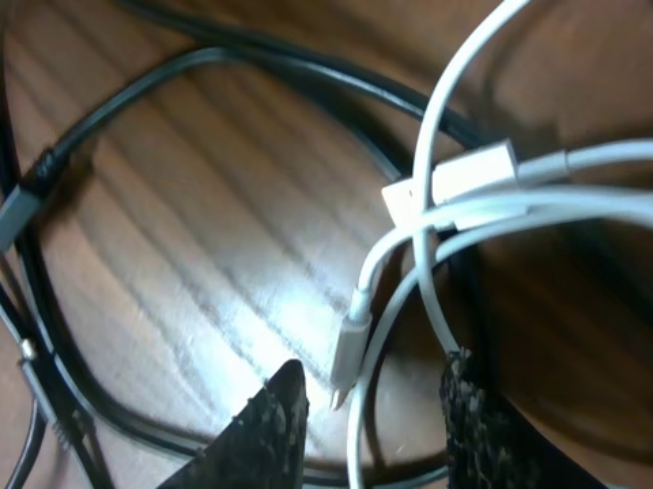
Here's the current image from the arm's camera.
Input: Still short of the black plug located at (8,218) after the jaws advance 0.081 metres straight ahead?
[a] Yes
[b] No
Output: b
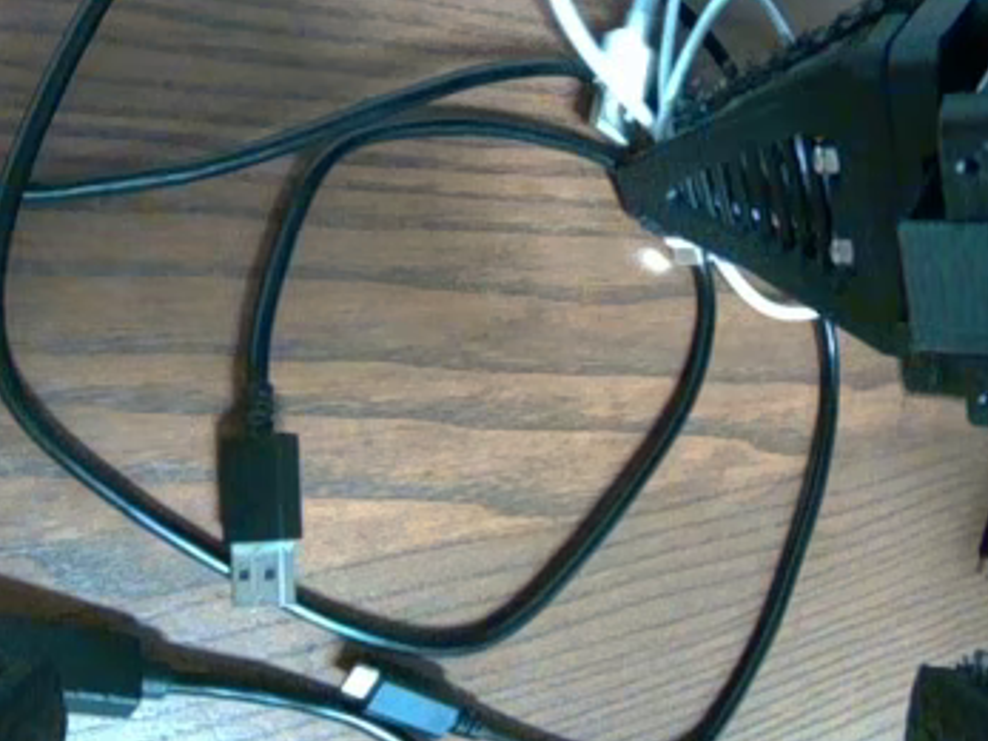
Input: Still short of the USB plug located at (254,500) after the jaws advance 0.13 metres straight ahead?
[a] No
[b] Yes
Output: a
